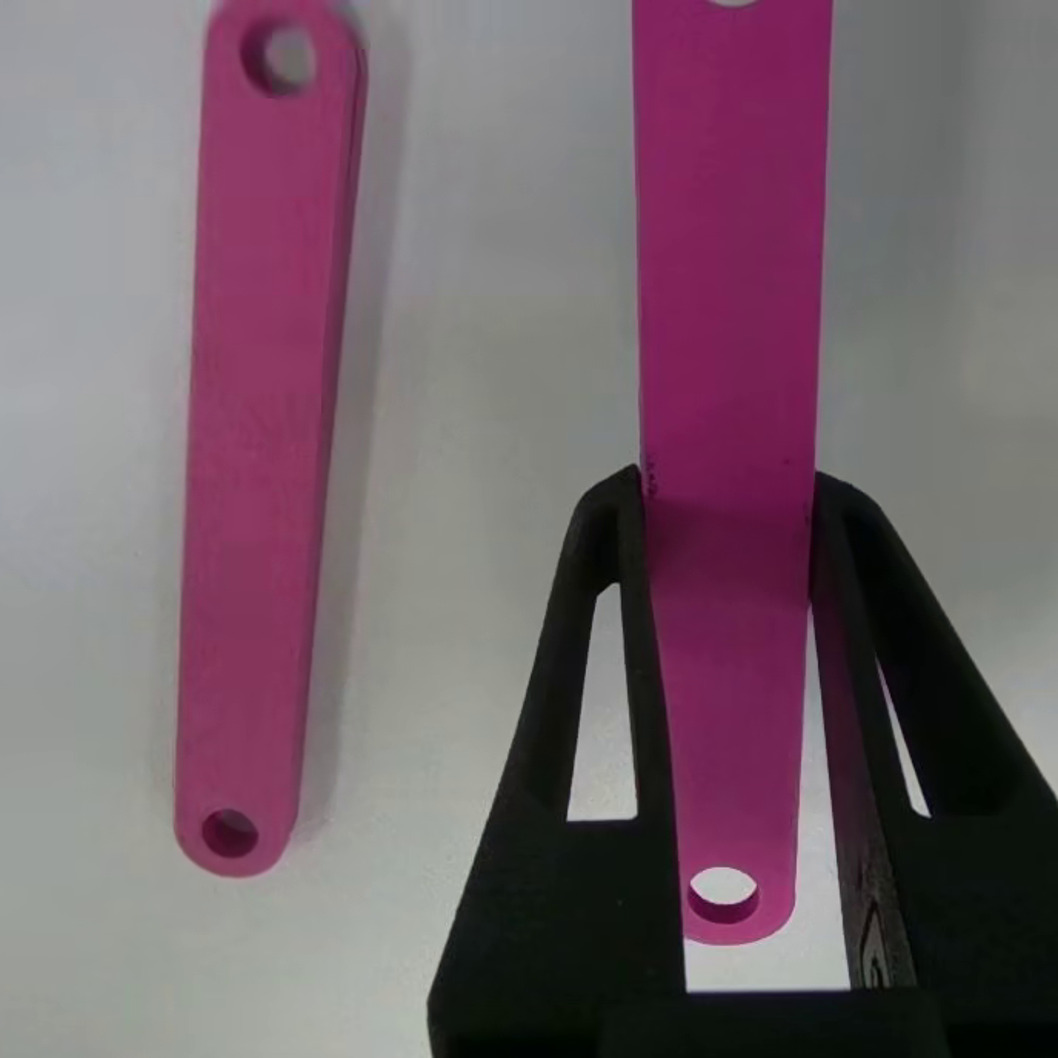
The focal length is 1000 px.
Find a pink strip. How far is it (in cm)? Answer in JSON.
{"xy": [731, 63], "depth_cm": 9.9}
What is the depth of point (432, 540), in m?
0.149
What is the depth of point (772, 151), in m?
0.103
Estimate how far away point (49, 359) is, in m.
0.139
